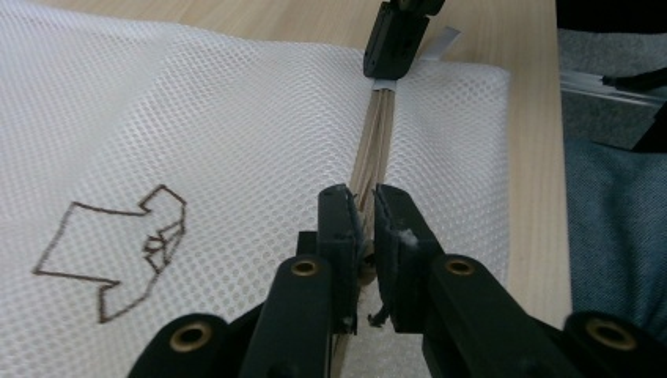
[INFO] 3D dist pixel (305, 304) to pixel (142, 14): 28 cm.
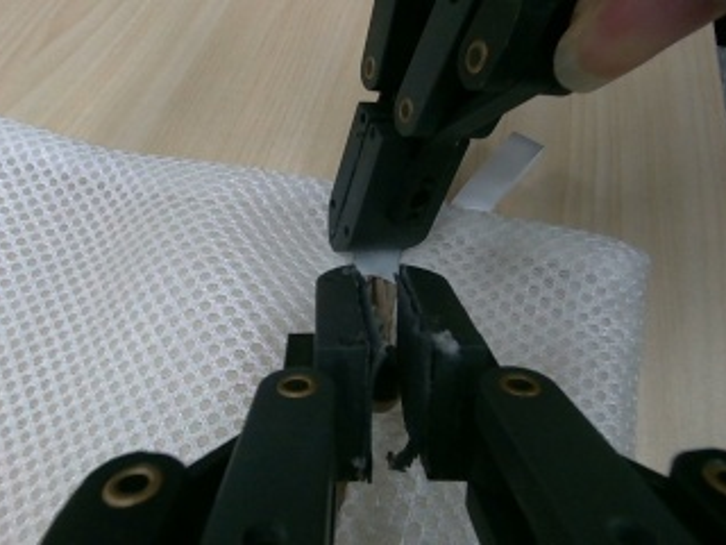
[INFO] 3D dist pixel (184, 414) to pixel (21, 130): 12 cm.
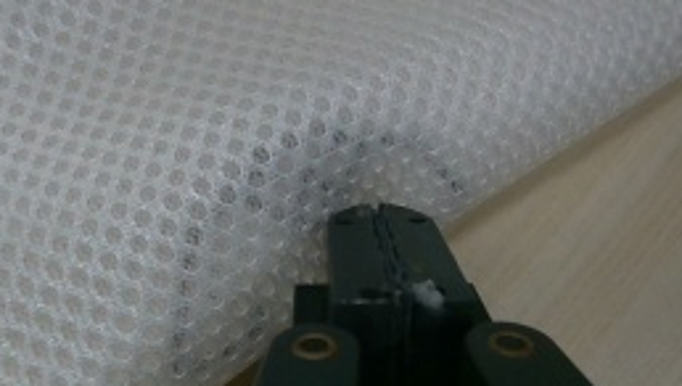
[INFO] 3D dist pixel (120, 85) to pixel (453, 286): 7 cm.
